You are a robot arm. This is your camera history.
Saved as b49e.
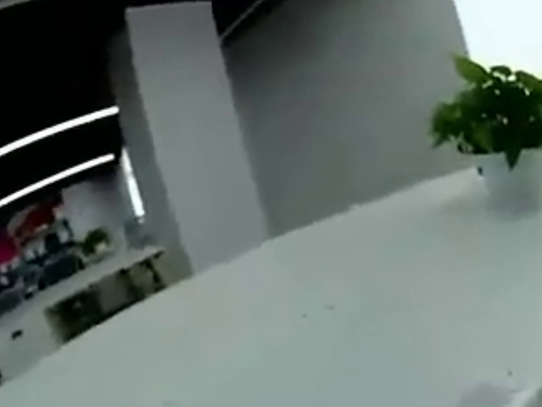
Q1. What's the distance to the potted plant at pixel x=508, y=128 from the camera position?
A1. about 74.4cm

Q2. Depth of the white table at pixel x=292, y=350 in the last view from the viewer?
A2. about 39.6cm

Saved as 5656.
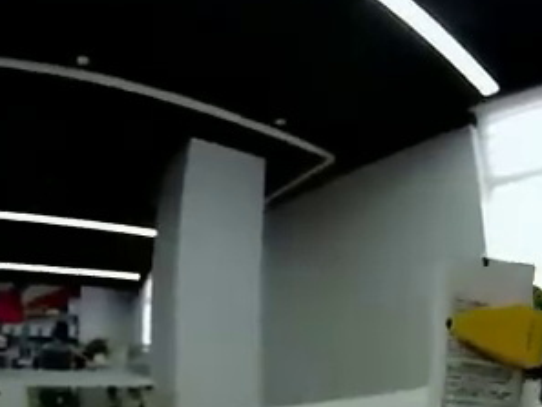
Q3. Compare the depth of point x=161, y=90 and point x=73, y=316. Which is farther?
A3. point x=73, y=316

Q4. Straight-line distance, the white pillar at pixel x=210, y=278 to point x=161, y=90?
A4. about 147.5cm

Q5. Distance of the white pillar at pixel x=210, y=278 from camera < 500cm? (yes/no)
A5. yes

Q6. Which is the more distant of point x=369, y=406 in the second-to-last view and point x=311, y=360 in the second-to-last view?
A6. point x=311, y=360 in the second-to-last view

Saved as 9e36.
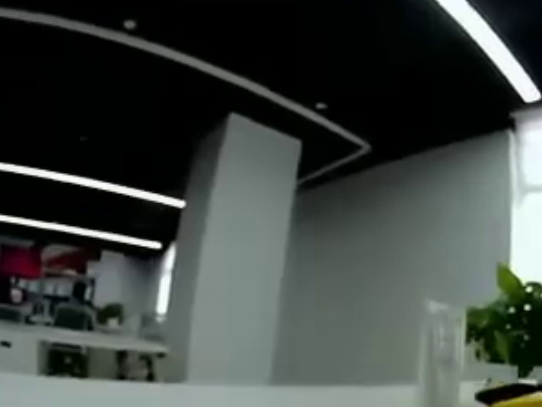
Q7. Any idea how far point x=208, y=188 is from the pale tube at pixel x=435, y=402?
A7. about 292.1cm

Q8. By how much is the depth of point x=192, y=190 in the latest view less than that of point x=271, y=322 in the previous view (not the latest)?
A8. 65.6cm

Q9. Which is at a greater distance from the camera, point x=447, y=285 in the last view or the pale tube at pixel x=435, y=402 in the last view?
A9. point x=447, y=285 in the last view

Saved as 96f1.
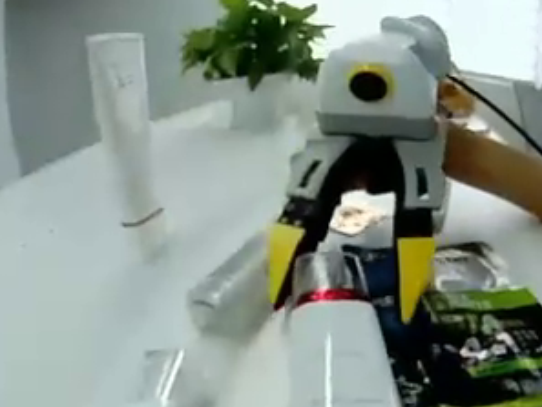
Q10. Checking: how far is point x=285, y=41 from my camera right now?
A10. about 86.0cm

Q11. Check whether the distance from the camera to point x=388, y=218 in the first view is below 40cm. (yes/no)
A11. no

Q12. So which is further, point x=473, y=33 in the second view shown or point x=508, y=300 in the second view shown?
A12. point x=473, y=33 in the second view shown

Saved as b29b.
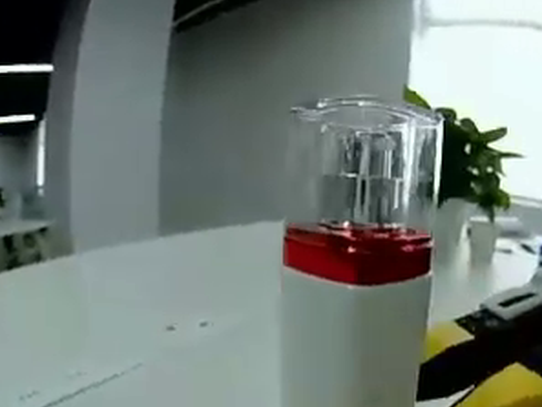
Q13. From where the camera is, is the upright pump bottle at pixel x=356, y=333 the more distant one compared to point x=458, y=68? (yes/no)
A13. no

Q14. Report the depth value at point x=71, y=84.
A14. about 239.8cm

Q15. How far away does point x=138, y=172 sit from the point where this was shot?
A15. about 278.2cm

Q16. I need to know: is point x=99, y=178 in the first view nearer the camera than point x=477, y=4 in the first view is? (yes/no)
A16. no

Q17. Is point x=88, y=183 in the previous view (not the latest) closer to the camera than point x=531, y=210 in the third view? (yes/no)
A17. yes

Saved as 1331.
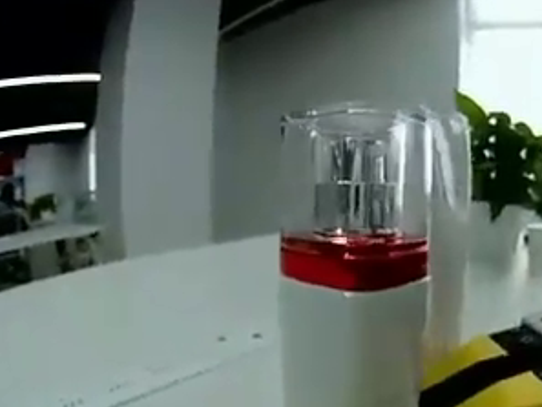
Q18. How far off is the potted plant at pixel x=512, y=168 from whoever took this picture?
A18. about 69.2cm

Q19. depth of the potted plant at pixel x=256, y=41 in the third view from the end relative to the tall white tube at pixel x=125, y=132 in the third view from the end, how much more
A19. about 58.7cm

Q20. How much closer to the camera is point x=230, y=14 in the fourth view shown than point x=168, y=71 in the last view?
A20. 182.2cm

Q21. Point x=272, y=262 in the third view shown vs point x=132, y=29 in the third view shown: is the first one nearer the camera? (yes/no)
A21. no

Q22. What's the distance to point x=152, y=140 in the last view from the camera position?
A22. about 266.9cm

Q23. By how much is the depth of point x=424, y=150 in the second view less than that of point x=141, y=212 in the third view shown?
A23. 225.5cm

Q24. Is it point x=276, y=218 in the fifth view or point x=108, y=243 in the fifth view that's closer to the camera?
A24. point x=108, y=243 in the fifth view

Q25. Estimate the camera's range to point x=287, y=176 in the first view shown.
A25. about 390.6cm

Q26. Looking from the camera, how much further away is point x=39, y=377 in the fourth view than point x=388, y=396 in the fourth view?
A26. about 7.9cm

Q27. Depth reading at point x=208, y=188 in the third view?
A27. about 308.2cm

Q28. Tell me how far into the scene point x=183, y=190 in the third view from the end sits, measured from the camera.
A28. about 49.0cm

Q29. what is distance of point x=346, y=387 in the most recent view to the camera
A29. about 9.4cm

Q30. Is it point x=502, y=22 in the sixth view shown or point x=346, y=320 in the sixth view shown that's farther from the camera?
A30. point x=502, y=22 in the sixth view shown

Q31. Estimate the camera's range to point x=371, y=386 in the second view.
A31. about 274.6cm

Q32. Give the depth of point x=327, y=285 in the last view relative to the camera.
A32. about 9.6cm

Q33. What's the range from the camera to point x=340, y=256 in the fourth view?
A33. about 21.0cm

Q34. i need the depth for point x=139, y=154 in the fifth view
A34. about 278.4cm

